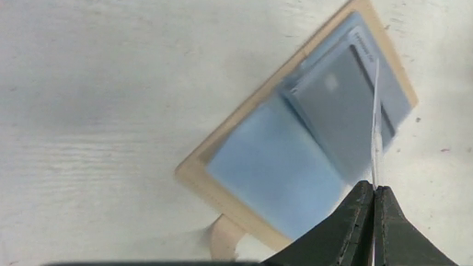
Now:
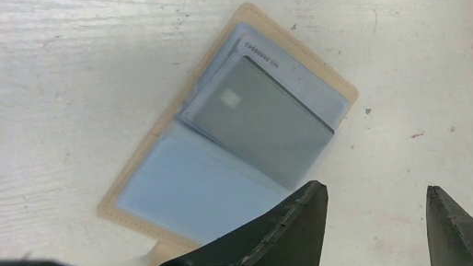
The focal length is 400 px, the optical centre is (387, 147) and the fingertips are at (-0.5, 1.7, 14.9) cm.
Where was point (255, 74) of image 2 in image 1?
[354, 64]
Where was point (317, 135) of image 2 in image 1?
[383, 135]
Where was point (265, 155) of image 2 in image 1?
[341, 145]
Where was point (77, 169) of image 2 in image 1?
[171, 124]
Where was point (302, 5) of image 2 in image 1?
[397, 9]
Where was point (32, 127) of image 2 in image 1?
[144, 69]
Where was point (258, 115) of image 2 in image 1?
[346, 105]
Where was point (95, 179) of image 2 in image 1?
[184, 138]
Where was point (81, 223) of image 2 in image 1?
[156, 183]
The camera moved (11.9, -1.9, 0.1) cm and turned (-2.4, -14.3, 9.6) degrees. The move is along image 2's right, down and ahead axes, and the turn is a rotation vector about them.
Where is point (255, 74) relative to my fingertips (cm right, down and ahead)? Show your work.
Match in image 1: (354, 64)
Lens distortion: small
With the camera's turn undone = (354, 64) rotated by (2.4, 14.3, -9.6) degrees = (439, 44)
Disparity in x = 439 - 255 = 184 px
Pixels from centre = 439 - 387 = 52 px
Depth = (focal length · move right - pixels from centre · move ahead) / disparity = (400 · 11.9 - 52 · 0.1) / 184 = (4760 - 5.2) / 184 = 4754.8 / 184 = 25.8 cm
Right of the camera = (x - centre x) · depth / focal length = (255 - 387) · 25.8 / 400 = -8.5 cm
Down from the camera = (y - centre y) · depth / focal length = (74 - 147) · 25.8 / 400 = -4.7 cm
From the fingertips = (right, down, depth) - fingertips = (-8.5, -4.7, 25.8) - (-0.5, 1.7, 14.9) = (-8.0, -6.4, 10.9) cm
Would closing now pinch that exact spot? no
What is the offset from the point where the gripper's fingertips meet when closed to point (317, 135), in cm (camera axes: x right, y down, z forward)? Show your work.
Match in image 1: (383, 135)
Lens distortion: small
With the camera's turn undone = (383, 135) rotated by (2.4, 14.3, -9.6) degrees = (481, 110)
Disparity in x = 481 - 317 = 164 px
Pixels from centre = 481 - 387 = 94 px
Depth = (focal length · move right - pixels from centre · move ahead) / disparity = (400 · 11.9 - 94 · 0.1) / 164 = (4760 - 9.4) / 164 = 4750.6 / 164 = 29.0 cm
Right of the camera = (x - centre x) · depth / focal length = (317 - 387) · 29.0 / 400 = -5.1 cm
Down from the camera = (y - centre y) · depth / focal length = (135 - 147) · 29.0 / 400 = -0.9 cm
From the fingertips = (right, down, depth) - fingertips = (-5.1, -0.9, 29.0) - (-0.5, 1.7, 14.9) = (-4.6, -2.6, 14.1) cm
Would closing now pinch that exact spot? no
